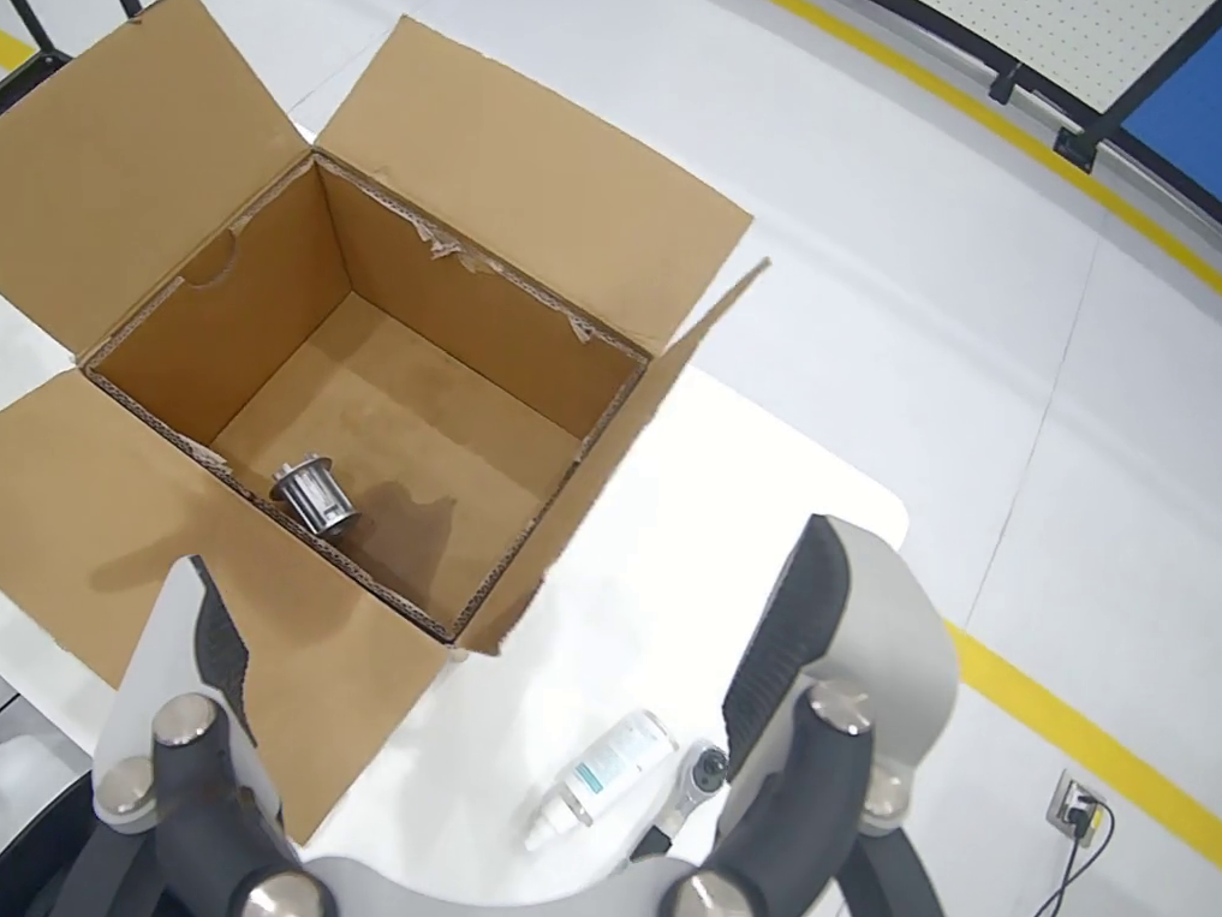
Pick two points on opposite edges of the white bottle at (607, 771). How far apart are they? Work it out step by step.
Real size ~ 13.3 cm
Endpoints: (524, 841), (662, 725)
Size in the image = sqrt((662 - 524)**2 + (841 - 725)**2) = 180 px
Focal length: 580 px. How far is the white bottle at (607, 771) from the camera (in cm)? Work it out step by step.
Depth = focal length * real size / size in the image = 580 * 13.3 / 180 = 42.9 cm
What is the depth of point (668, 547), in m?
0.520
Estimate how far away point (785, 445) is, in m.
0.556
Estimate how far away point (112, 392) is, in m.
0.362
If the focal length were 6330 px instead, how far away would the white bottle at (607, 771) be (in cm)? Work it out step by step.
Depth = focal length * real size / size in the image = 6330 * 13.3 / 180 = 467.7 cm
